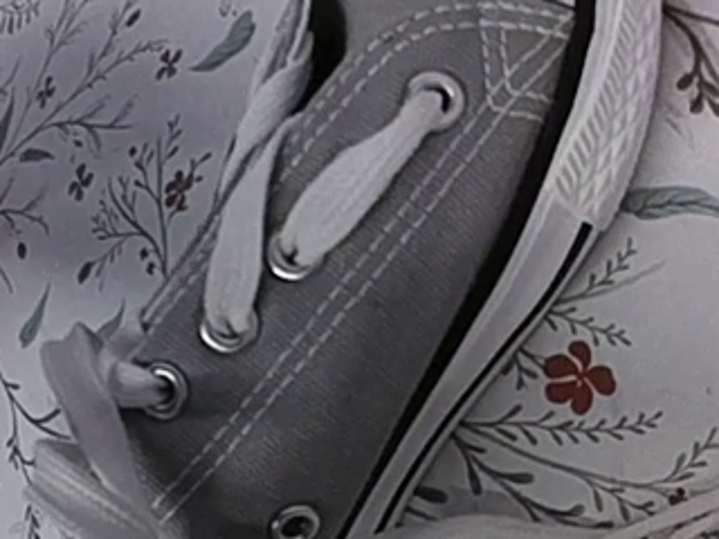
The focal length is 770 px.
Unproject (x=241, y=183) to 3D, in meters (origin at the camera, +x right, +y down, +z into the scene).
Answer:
(-0.020, -0.015, 0.126)

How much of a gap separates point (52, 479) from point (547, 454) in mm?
92

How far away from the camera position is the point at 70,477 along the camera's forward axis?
104 mm

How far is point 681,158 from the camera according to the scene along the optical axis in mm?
141

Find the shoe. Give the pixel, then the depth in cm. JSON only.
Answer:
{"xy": [387, 248], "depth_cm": 11.9}

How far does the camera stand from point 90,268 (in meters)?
0.247

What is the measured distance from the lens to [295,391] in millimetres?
119

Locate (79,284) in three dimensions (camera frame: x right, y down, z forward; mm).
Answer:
(-95, 4, 249)

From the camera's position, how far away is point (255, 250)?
12.1 cm

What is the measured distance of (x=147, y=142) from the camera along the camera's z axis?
0.243 meters

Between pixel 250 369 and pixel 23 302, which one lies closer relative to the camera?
pixel 250 369

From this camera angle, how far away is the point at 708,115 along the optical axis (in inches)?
5.48

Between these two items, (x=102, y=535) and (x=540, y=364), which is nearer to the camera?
(x=102, y=535)

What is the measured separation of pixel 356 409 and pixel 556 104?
60 mm

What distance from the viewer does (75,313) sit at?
0.248 m

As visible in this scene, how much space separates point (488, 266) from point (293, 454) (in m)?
0.045

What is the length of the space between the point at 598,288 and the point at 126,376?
0.090 metres

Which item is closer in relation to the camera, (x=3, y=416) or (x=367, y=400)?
(x=367, y=400)
